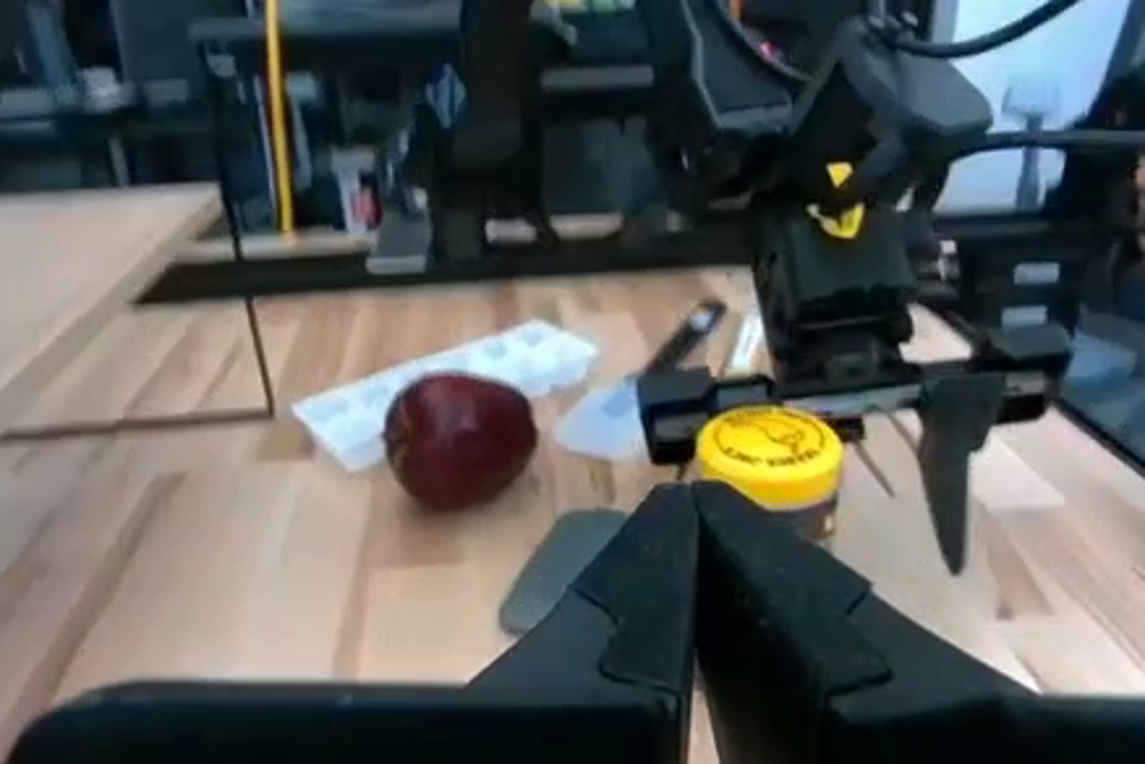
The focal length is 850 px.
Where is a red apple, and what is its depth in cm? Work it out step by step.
Pixel: (458, 419)
Edge pixels: (385, 442), (534, 442)
Apparent size = 534 − 385 = 149 px
True size ≈ 7.6 cm
Depth = focal length × true size / apparent size = 850 × 7.6 / 149 = 43.4 cm
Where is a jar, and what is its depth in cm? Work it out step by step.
Pixel: (767, 448)
Edge pixels: (712, 422), (838, 491)
Apparent size = √((838 − 712)² + (491 − 422)²) = 144 px
True size ≈ 5.1 cm
Depth = focal length × true size / apparent size = 850 × 5.1 / 144 = 30.1 cm
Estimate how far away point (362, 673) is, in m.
0.36
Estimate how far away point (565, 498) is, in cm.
46.2
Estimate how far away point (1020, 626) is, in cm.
37.0
